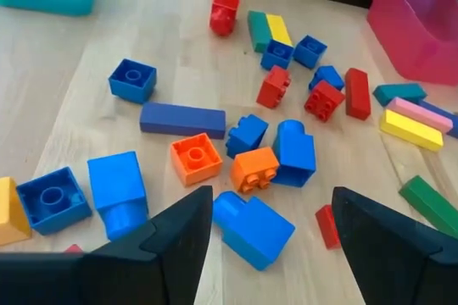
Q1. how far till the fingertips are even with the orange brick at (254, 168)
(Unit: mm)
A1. 102 millimeters

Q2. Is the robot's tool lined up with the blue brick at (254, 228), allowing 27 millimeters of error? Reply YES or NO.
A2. NO

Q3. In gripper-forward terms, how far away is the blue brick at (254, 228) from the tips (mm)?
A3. 64 millimeters

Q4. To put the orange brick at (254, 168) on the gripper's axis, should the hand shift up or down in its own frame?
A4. down

